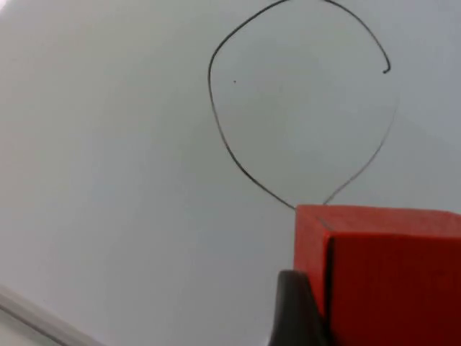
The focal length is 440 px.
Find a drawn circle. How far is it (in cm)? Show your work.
Position in the image: (299, 101)
Edges: (240, 25), (365, 167)
Apparent size = sqrt((365 - 240)^2 + (167 - 25)^2) = 189 px
True size ≈ 11.1 cm
Depth = focal length * true size / apparent size = 440 * 11.1 / 189 = 25.8 cm
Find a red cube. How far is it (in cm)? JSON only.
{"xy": [382, 277], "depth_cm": 9.7}
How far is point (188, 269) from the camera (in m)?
0.25
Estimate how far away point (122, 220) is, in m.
0.25
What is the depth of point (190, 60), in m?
0.26
